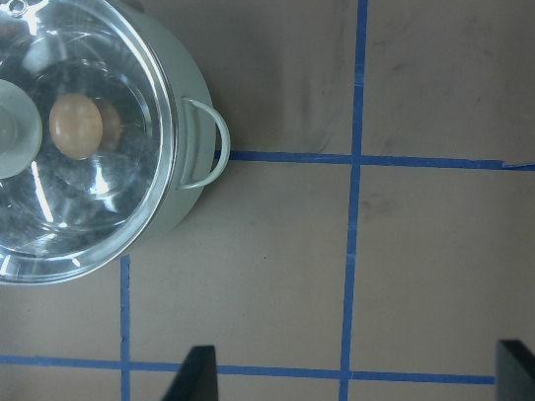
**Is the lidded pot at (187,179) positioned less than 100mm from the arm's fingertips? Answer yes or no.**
no

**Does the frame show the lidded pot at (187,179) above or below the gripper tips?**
above

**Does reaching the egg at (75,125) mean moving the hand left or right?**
left

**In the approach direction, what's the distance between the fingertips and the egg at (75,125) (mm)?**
about 245mm

